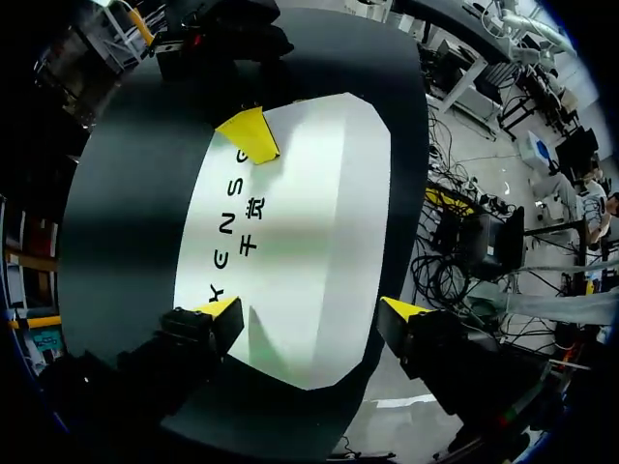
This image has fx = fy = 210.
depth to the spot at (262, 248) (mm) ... 118
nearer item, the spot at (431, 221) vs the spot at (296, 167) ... spot at (296, 167)
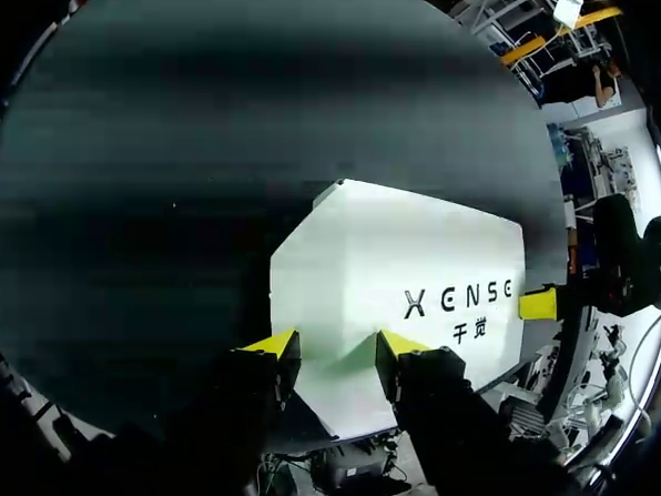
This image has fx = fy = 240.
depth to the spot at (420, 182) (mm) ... 178
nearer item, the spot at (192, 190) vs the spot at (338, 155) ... spot at (192, 190)
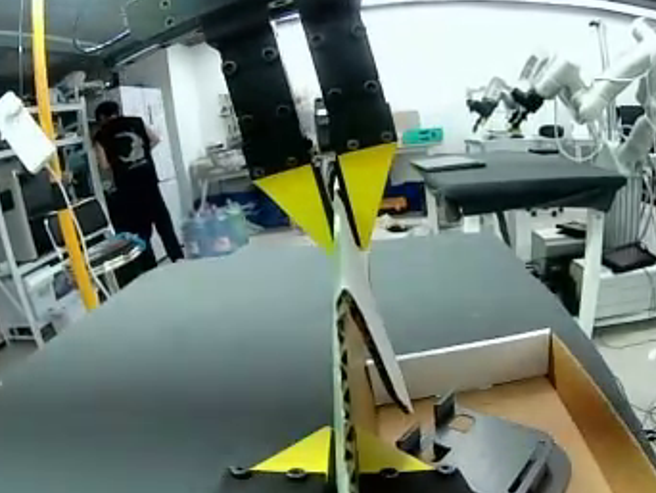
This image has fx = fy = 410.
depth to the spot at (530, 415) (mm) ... 213
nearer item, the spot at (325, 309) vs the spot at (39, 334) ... spot at (325, 309)
